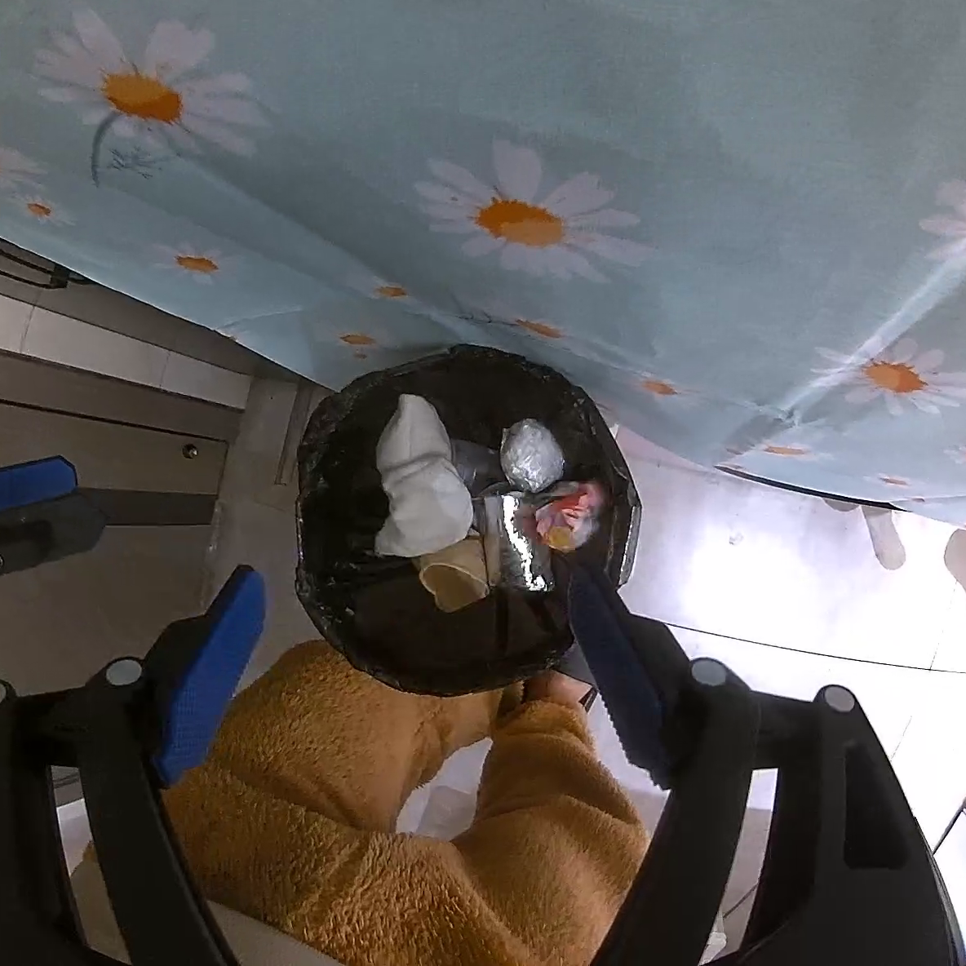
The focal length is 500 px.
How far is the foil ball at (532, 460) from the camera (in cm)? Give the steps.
Physical span: about 5.6 cm
Endpoints: (511, 426), (548, 486)
Span in the image = sqrt((548 - 511)^2 + (486 - 426)^2) = 70 px
Depth = focal length * physical span / span in the image = 500 * 5.6 / 70 = 40.0 cm
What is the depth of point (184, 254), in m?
0.215
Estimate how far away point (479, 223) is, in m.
0.123
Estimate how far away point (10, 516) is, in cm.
11.3
